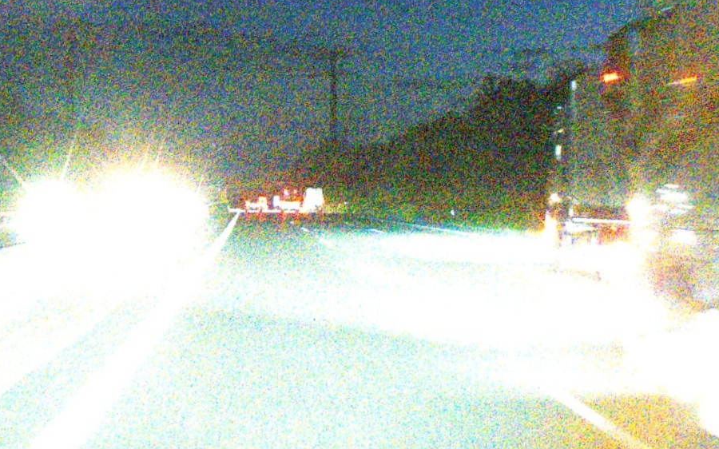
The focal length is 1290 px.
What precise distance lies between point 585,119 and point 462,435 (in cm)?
1851

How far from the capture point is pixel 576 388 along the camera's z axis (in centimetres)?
1059

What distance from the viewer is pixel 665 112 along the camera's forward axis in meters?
8.49

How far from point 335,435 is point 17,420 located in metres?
2.17

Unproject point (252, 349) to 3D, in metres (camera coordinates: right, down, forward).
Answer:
(-1.07, 1.20, 12.95)

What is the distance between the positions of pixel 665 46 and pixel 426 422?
113 inches

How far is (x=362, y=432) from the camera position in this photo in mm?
8512

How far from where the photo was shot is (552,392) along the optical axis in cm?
1038

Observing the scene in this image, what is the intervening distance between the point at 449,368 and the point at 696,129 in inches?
151

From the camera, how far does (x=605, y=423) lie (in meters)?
8.91

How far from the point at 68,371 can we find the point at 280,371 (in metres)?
1.85

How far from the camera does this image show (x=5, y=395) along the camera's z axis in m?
9.71

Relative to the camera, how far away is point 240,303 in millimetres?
18404

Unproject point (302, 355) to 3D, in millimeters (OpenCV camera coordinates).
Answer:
(-554, 1198, 12401)

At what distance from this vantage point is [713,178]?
808cm

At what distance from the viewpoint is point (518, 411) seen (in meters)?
9.45

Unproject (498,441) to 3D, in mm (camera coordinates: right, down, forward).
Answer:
(871, 1306, 8242)

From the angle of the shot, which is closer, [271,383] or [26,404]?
[26,404]

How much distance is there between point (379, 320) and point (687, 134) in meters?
8.11
